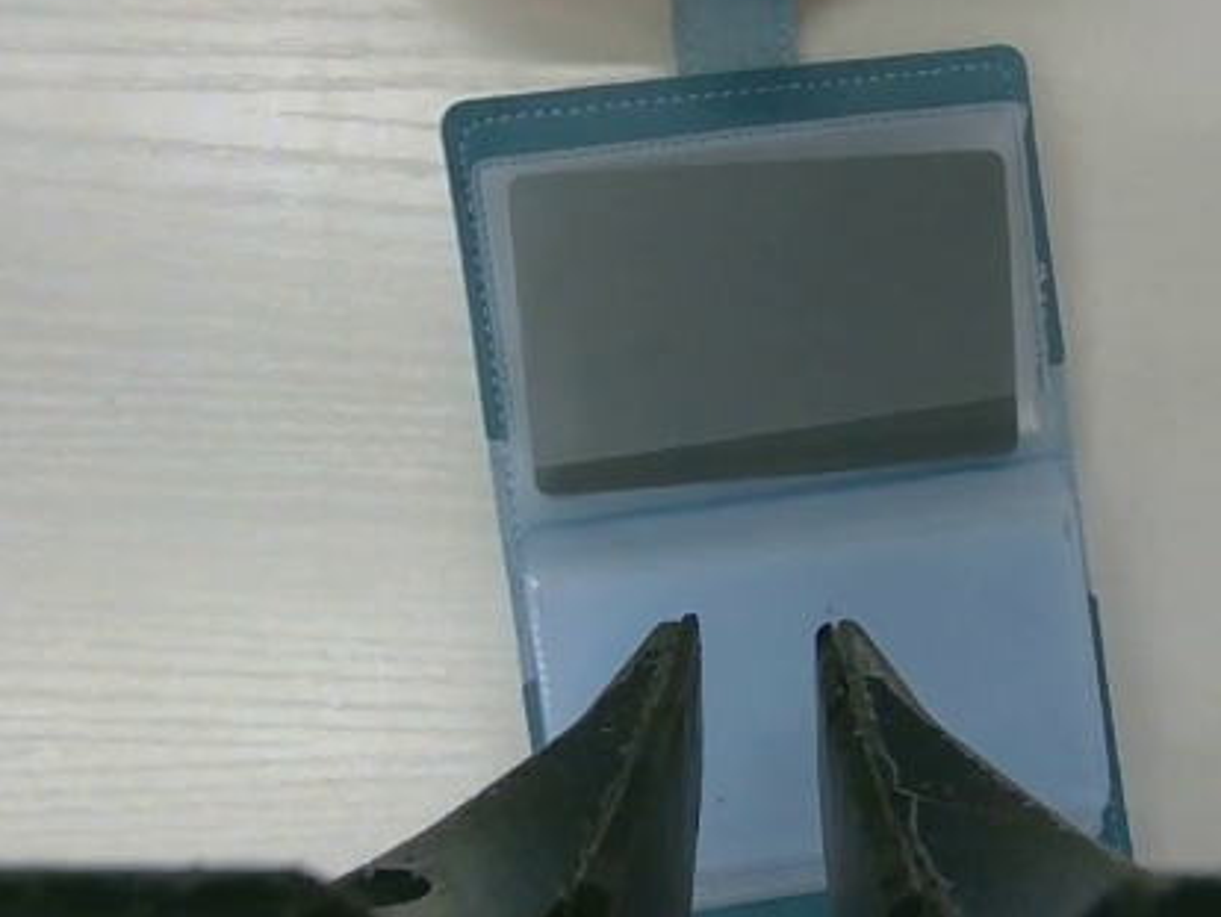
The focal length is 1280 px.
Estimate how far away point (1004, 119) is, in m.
0.221
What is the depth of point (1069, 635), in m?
0.225
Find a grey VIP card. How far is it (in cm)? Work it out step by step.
Pixel: (762, 302)
Edge pixels: (523, 336), (1011, 296)
Size in the image = sqrt((1011 - 523)**2 + (336 - 296)**2) = 490 px
Actual size ~ 8.5 cm
Distance from the camera = focal length * actual size / size in the image = 1280 * 8.5 / 490 = 22.2 cm
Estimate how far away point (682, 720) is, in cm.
11.5
